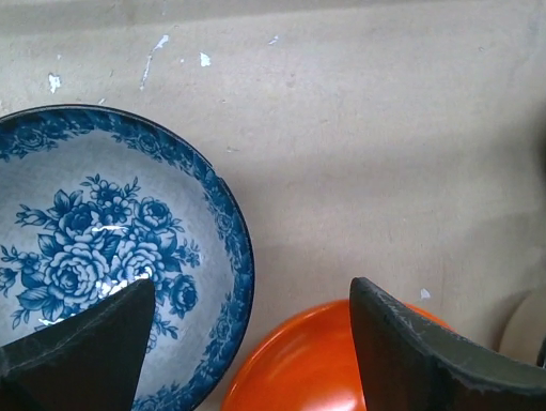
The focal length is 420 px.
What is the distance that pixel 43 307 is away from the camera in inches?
6.69

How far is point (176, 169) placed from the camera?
0.154m

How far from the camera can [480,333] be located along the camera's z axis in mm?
221

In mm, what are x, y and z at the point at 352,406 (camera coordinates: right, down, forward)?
(35, 89, 180)

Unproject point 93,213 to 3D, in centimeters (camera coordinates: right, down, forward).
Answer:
(-7.7, 0.3, 17.8)

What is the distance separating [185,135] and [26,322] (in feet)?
0.349

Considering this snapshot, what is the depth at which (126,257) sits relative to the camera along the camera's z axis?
182 millimetres

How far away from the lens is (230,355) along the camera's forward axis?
145 millimetres

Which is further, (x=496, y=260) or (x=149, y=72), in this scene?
(x=496, y=260)

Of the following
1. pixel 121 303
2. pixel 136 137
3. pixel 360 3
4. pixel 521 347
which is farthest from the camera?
pixel 360 3

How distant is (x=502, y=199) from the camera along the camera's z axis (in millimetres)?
228

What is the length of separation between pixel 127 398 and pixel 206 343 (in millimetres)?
43

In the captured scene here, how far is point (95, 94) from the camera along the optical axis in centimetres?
19.9

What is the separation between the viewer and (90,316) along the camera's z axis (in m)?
0.105

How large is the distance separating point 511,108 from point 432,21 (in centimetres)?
6.6

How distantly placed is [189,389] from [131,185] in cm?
8.4

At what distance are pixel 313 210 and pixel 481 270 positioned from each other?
0.099m

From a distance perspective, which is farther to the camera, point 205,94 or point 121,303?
point 205,94

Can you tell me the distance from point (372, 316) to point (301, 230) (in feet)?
0.318

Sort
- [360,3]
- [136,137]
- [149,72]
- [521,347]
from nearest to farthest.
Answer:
[136,137] < [521,347] < [149,72] < [360,3]

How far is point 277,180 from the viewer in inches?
8.24

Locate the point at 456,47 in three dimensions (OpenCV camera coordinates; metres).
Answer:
(0.102, -0.087, 0.231)

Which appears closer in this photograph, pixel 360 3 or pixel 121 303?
pixel 121 303
